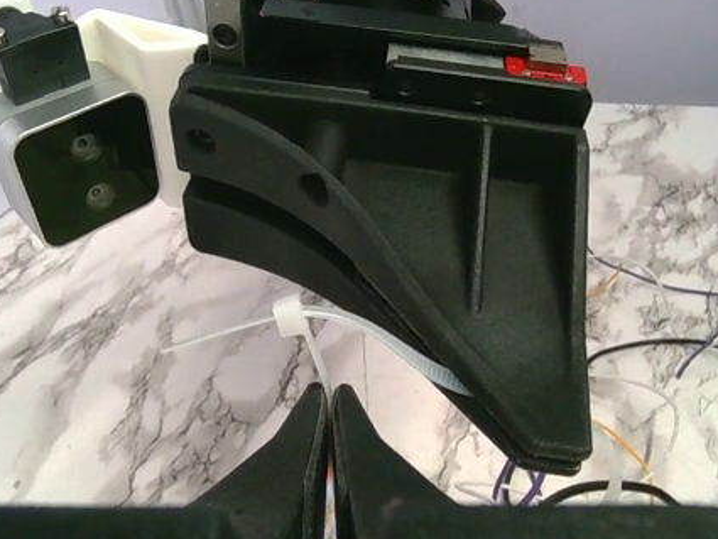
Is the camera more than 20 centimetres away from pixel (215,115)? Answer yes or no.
no

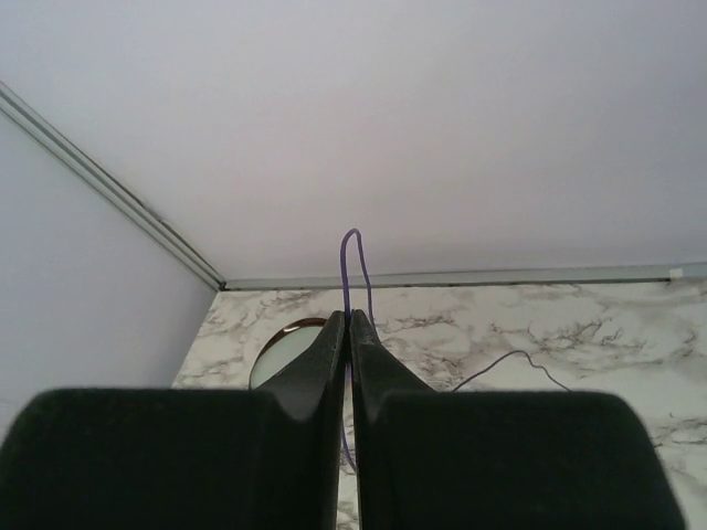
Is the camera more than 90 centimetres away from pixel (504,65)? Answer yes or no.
no

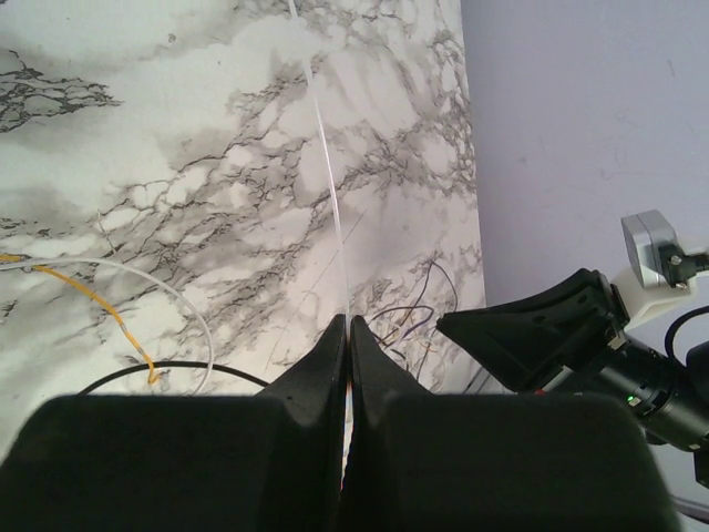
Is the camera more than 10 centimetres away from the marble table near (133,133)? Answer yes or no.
yes

